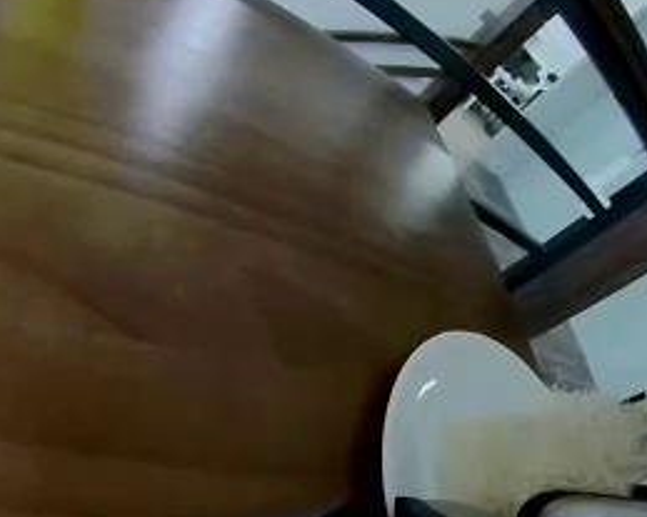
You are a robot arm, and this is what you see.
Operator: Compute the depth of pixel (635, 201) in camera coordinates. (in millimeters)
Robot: 711 millimeters.
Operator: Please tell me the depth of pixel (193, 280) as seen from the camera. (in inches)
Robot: 5.1 inches.
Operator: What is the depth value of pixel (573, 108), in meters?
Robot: 3.138 meters.
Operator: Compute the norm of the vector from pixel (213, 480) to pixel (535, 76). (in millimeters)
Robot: 4354 millimeters.
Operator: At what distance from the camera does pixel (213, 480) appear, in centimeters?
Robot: 9.4 centimeters.
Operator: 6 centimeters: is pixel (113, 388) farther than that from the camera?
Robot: Yep.
